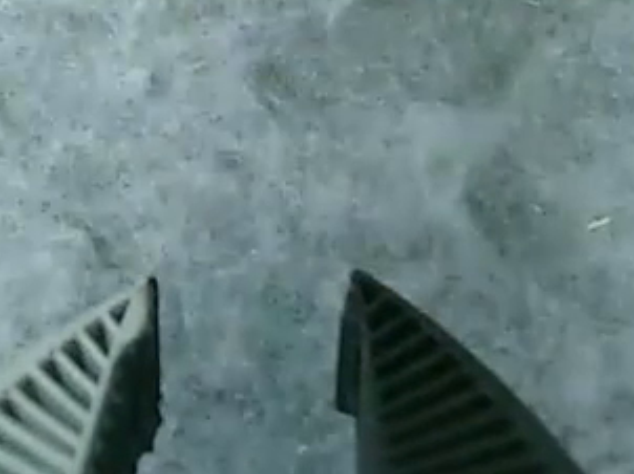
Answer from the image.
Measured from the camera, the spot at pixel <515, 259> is 6.4 in away.
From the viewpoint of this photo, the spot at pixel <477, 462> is 4.0 in away.
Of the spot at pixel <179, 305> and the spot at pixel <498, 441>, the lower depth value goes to the spot at pixel <498, 441>.
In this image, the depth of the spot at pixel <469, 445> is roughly 4.1 in.
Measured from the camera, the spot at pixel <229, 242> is 6.4 in away.
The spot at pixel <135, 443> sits 4.7 in from the camera.
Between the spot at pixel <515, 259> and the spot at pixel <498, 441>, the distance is 2.5 in.
